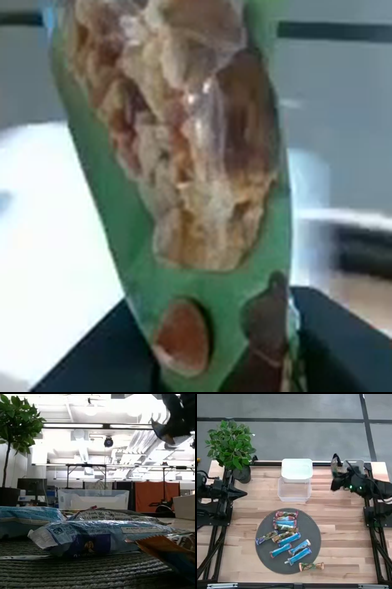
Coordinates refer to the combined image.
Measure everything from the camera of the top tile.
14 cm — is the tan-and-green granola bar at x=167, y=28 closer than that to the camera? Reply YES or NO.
YES

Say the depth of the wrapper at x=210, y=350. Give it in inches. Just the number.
3.2

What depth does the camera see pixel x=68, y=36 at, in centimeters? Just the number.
8.6

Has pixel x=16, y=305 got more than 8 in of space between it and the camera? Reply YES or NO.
YES

